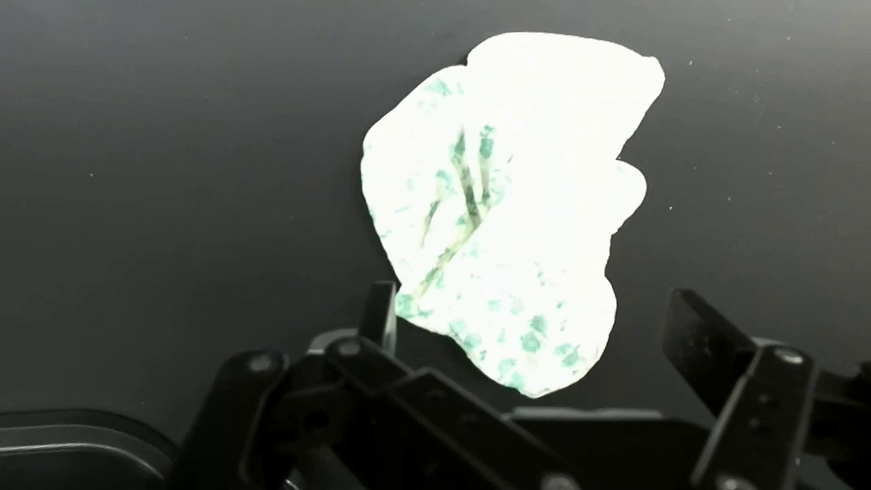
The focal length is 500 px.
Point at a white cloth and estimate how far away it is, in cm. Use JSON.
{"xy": [506, 204], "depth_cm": 27.1}
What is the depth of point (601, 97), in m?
0.29
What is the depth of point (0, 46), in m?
0.24
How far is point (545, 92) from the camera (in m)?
0.29
